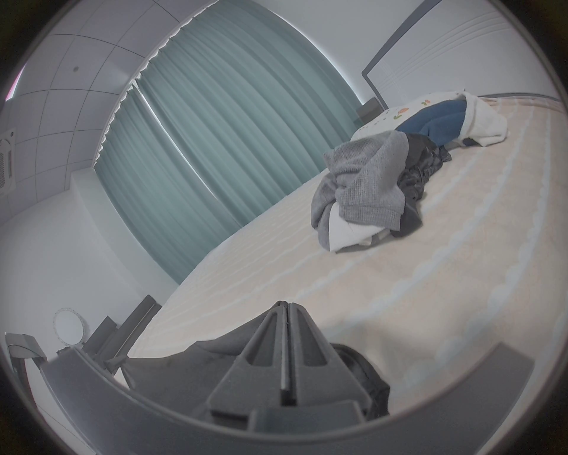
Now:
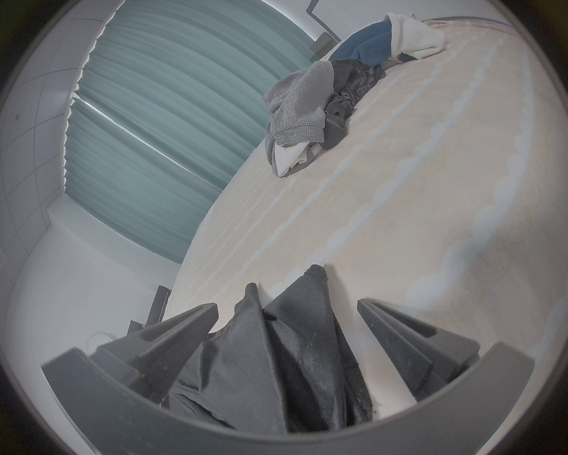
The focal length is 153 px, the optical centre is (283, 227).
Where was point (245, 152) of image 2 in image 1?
[276, 198]
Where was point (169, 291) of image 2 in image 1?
[156, 304]
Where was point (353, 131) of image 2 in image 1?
[430, 224]
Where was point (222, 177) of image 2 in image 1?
[245, 213]
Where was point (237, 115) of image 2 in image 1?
[276, 159]
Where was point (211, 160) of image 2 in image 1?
[239, 194]
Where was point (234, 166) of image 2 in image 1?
[260, 207]
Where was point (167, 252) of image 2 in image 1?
[167, 266]
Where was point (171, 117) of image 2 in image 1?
[215, 142]
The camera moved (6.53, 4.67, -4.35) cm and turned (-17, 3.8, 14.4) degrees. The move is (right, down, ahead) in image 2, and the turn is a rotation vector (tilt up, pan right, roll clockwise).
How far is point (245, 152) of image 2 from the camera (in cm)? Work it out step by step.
Match in image 1: (276, 198)
Lens distortion: small
Without the rotation = (276, 198) rotated by (17, -3.8, -14.4) degrees = (251, 151)
Disparity in x = 251 - 245 = 6 px, too small to triangulate
Depth ≈ 139.2 cm
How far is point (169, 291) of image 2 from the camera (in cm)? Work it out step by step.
Match in image 1: (156, 304)
Lens distortion: too large to triangulate
Depth ≈ 186.4 cm
